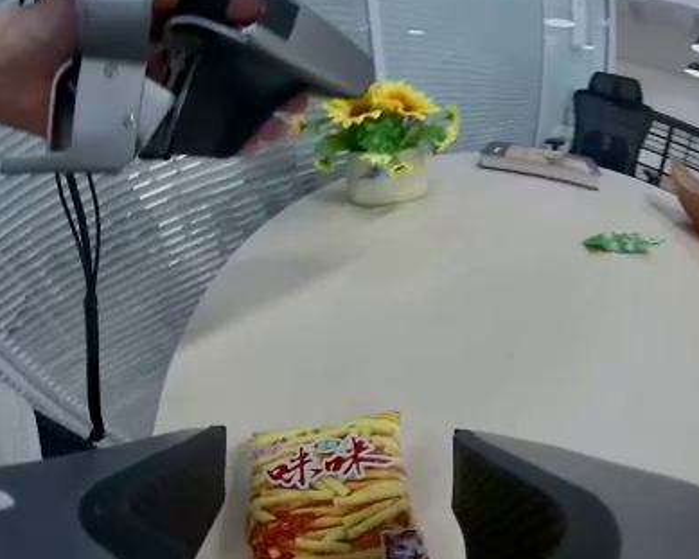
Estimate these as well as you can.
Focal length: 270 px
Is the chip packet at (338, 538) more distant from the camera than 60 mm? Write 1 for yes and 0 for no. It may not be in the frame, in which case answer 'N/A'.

1

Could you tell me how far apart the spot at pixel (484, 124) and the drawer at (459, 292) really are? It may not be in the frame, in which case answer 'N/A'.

N/A

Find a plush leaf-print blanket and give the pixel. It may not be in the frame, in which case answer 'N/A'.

N/A

